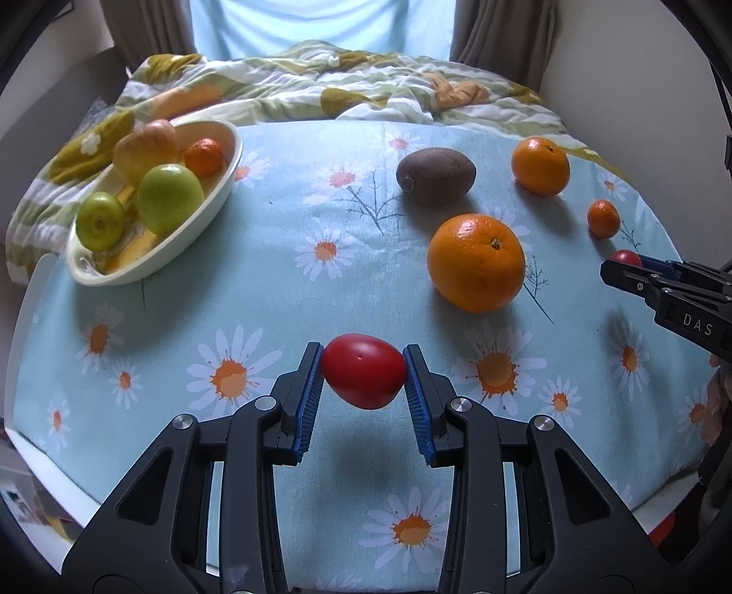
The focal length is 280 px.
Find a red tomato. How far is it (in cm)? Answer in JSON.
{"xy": [363, 375], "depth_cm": 10.0}
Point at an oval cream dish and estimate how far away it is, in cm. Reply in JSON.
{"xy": [214, 205], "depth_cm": 17.3}
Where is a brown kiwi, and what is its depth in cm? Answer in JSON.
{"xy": [435, 176], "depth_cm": 18.3}
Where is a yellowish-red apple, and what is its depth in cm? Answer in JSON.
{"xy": [145, 150], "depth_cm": 17.4}
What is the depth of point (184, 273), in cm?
17.6
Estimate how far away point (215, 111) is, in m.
0.564
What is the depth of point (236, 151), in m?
0.190
